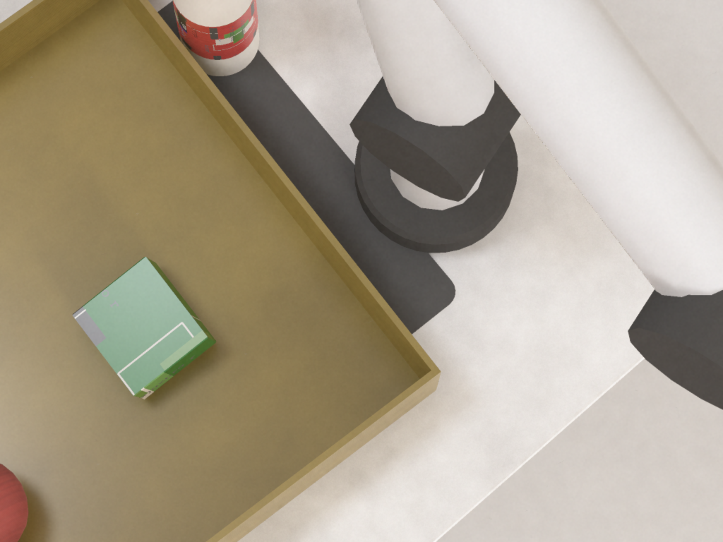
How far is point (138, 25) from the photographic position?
5.793 feet

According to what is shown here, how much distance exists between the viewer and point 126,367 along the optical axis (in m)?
1.669

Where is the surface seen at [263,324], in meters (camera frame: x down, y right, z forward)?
(0.040, -0.073, 1.715)

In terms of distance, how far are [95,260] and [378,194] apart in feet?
0.712

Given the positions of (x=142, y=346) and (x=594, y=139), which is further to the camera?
(x=142, y=346)

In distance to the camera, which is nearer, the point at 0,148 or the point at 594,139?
the point at 594,139

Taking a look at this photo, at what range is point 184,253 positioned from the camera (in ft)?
5.663

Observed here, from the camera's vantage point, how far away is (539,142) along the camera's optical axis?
5.750ft

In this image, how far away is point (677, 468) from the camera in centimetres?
237.8

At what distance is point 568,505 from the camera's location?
2.367 m

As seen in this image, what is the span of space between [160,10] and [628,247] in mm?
614

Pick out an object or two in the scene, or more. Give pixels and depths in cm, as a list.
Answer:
- box (144, 328): 167.1 cm

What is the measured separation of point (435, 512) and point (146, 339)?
24.6 centimetres

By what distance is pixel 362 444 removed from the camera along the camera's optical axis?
1.688 meters

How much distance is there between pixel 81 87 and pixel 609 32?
2.096ft

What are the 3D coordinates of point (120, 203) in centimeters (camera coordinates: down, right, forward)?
(-5.1, -18.1, 173.4)

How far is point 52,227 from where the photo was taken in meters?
1.729
